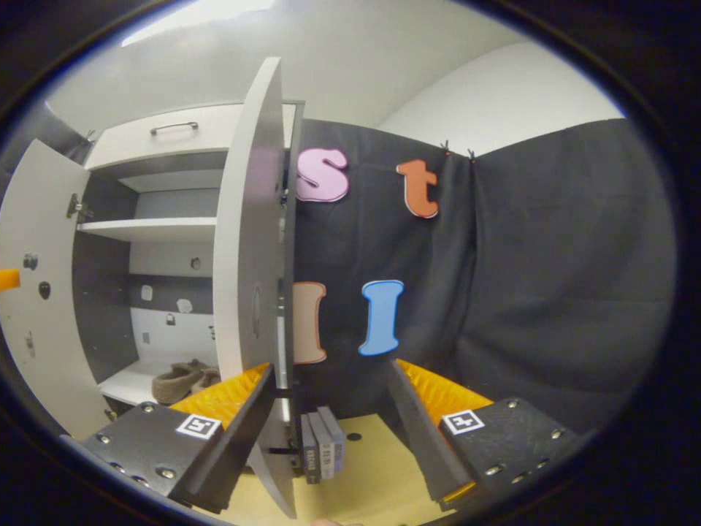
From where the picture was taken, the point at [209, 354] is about 0.555 m away.
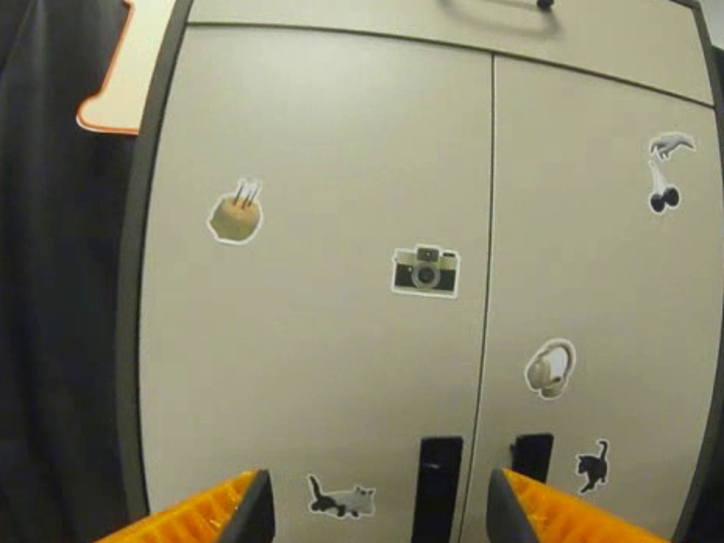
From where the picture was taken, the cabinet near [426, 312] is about 0.346 m away.
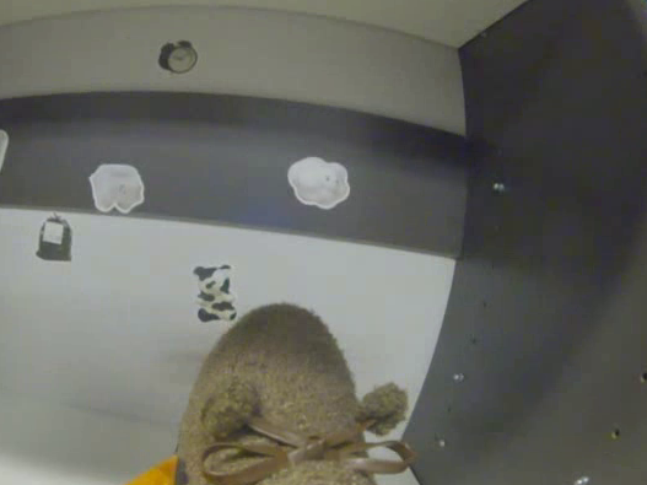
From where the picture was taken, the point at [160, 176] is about 0.286 m away.
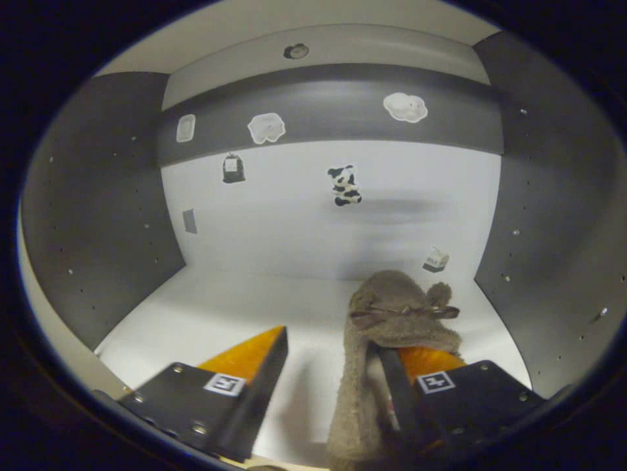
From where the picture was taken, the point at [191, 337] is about 0.186 m away.
